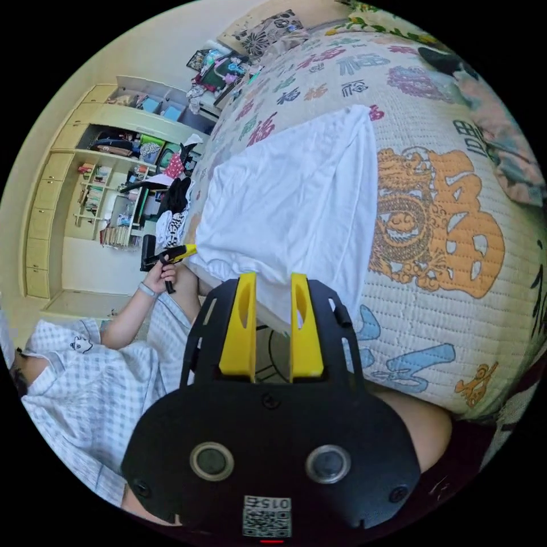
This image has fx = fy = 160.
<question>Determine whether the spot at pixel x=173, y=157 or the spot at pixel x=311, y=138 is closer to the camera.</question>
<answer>The spot at pixel x=311, y=138</answer>
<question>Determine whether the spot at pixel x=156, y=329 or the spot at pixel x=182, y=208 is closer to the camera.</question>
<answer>The spot at pixel x=156, y=329</answer>
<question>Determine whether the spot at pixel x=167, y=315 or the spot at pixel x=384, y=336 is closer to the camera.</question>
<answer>The spot at pixel x=384, y=336</answer>
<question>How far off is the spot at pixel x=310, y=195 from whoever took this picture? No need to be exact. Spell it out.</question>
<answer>Twenty-one centimetres</answer>
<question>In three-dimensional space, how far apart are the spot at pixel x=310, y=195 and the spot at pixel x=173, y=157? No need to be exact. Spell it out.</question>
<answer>One hundred fifty centimetres</answer>
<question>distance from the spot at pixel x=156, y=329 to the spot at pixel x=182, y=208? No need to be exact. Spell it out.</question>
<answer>Sixty-one centimetres</answer>
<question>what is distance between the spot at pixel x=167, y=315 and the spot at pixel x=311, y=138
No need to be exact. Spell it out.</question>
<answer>Fifty-seven centimetres</answer>
